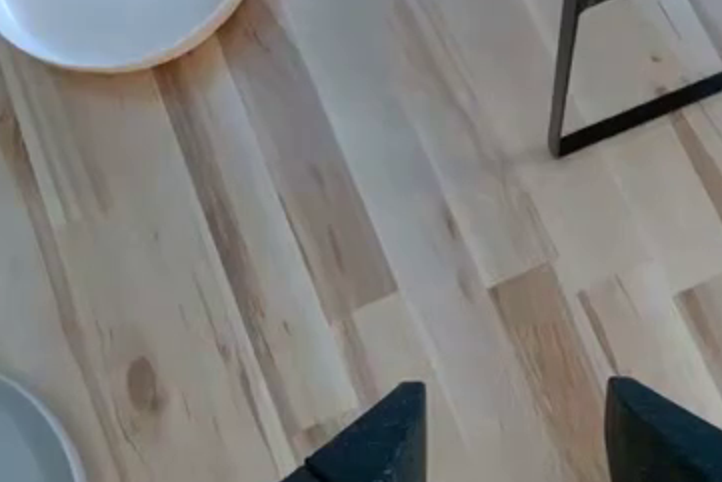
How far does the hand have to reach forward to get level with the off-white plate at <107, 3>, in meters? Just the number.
0.346

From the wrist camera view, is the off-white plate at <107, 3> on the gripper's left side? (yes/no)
Yes

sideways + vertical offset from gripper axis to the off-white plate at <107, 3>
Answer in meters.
left 0.232; up 0.087

